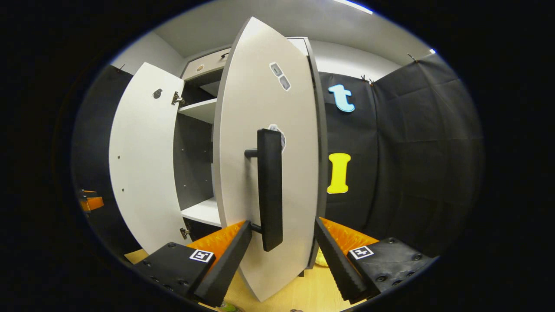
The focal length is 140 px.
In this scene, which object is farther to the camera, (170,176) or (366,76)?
(366,76)

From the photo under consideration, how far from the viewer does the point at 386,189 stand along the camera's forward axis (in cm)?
78.6

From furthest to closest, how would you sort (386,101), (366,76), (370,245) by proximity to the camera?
(366,76), (386,101), (370,245)

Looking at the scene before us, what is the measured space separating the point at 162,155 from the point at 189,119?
0.22 meters

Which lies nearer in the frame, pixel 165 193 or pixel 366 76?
pixel 165 193

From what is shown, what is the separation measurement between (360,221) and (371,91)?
1.36 meters

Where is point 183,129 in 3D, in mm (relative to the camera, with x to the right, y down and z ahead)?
(-373, -135, 438)

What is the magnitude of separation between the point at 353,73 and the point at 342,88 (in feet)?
1.19

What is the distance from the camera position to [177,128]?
1.328 feet

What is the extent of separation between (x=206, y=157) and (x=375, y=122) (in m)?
1.27

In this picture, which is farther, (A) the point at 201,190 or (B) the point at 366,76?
(B) the point at 366,76

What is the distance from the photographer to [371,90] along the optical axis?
3.087 ft

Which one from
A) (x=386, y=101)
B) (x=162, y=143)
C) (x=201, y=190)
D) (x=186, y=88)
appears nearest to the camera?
(x=162, y=143)

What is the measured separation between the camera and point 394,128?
0.73m

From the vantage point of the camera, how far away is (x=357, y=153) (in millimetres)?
948

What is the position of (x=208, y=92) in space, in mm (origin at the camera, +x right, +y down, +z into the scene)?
(-357, -386, 564)

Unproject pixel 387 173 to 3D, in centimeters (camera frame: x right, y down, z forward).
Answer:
(82.5, 11.6, 80.3)

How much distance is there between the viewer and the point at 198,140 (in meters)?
0.54

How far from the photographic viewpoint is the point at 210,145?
63.0 centimetres

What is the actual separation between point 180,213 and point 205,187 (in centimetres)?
20.9

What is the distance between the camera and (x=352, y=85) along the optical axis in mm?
964

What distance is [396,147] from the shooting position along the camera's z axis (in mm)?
717

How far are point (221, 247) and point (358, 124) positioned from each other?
46.47 inches
